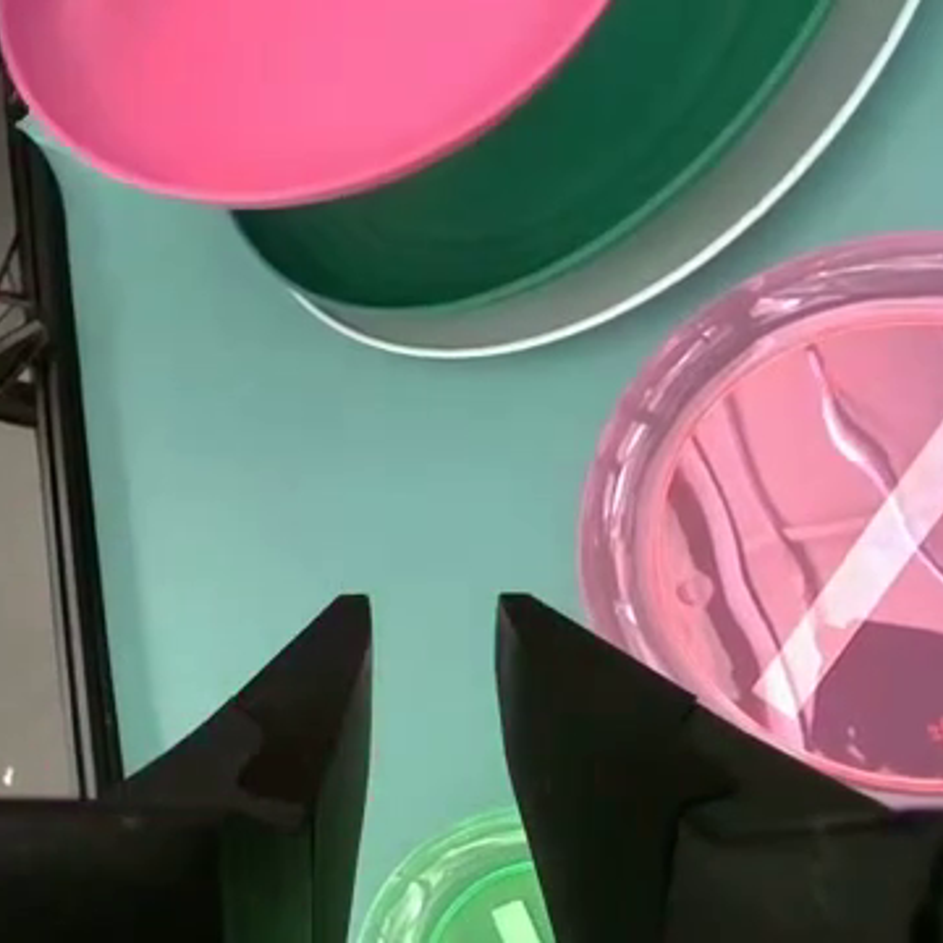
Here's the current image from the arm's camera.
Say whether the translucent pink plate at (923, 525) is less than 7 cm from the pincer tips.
No

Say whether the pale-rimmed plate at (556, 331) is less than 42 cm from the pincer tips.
Yes

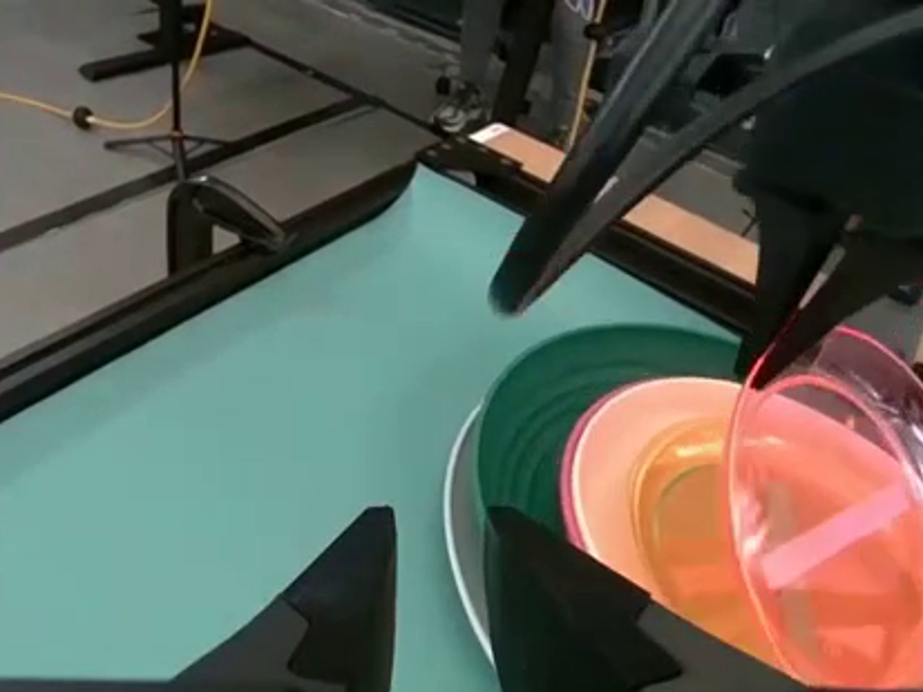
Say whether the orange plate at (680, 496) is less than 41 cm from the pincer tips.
Yes

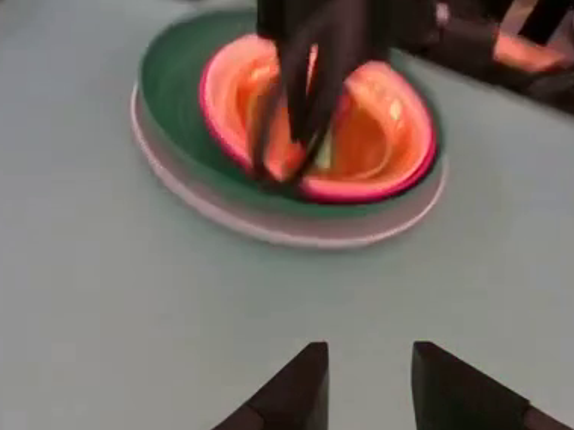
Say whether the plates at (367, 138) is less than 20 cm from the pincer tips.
No

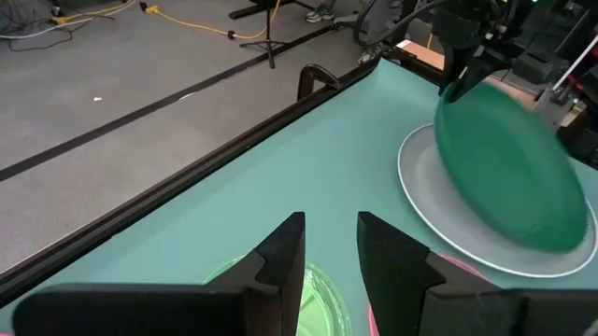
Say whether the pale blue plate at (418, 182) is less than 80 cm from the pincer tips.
Yes

